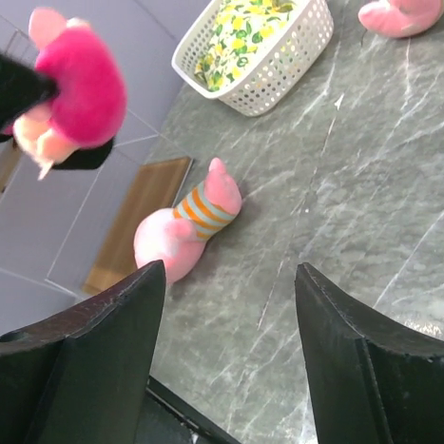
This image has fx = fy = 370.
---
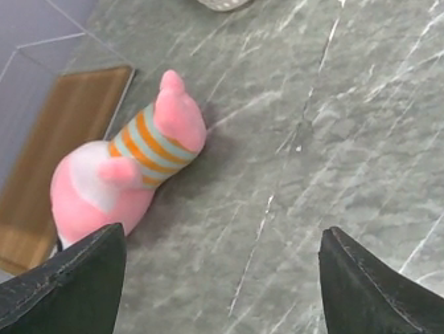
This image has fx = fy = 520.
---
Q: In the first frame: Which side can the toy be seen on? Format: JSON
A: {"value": "right"}
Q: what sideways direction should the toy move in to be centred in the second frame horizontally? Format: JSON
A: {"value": "right"}
